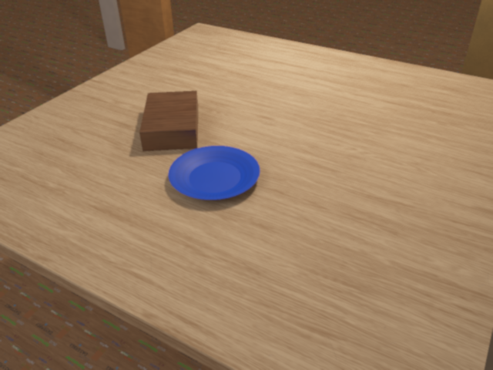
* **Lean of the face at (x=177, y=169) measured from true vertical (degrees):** 68
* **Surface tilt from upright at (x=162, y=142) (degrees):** 0
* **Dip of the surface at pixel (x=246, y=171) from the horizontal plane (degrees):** 23
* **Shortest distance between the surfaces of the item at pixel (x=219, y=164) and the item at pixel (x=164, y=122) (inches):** 1.1
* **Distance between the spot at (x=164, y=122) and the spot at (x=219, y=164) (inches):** 6.6
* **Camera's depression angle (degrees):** 38
